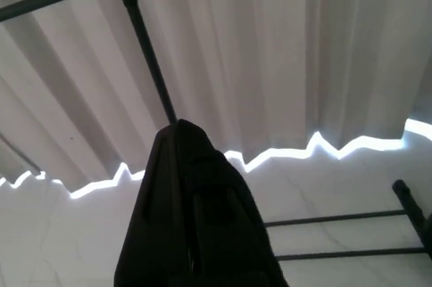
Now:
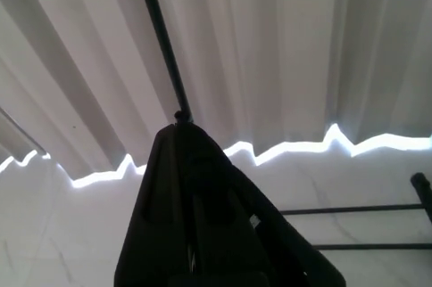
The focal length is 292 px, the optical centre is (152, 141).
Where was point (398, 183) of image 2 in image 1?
[380, 189]
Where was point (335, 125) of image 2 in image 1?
[317, 132]
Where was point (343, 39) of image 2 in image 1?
[320, 56]
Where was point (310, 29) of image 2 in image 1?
[289, 48]
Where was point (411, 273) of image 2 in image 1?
[398, 275]
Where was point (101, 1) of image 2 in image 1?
[92, 26]
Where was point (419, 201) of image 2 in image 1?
[401, 207]
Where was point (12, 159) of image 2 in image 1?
[4, 180]
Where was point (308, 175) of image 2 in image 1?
[296, 185]
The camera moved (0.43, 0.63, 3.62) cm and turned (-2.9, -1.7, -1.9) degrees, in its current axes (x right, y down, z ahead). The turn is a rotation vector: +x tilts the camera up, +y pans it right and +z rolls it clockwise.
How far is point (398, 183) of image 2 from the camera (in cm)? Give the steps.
In image 1: (380, 189)
Lens distortion: small
Without the rotation = (380, 189) rotated by (2.9, 1.7, 1.9) degrees = (391, 183)
Parallax in x = 391 - 398 = -7 px, too small to triangulate
Estimated depth ~ 111.2 cm
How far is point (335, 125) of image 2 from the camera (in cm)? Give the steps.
In image 1: (317, 132)
Lens distortion: small
Without the rotation = (317, 132) rotated by (2.9, 1.7, 1.9) degrees = (330, 123)
Parallax in x = 330 - 335 = -5 px, too small to triangulate
Estimated depth ~ 127.4 cm
